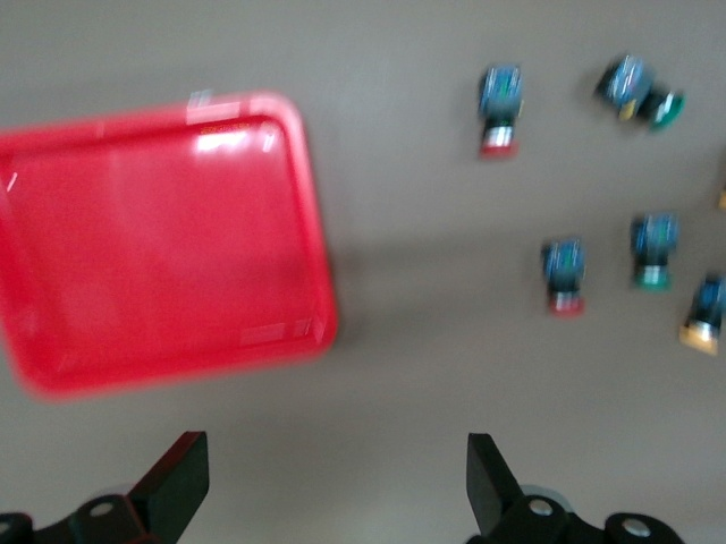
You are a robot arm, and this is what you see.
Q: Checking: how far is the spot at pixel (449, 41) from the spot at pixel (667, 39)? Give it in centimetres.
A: 21.9
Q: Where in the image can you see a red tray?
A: (159, 238)
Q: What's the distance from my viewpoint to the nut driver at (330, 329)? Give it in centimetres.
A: Not visible.
